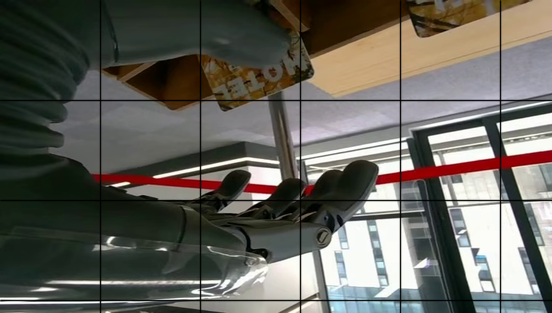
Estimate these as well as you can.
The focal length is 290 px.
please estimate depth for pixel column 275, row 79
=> In camera coordinates, pixel column 275, row 79 has a depth of 130 mm.
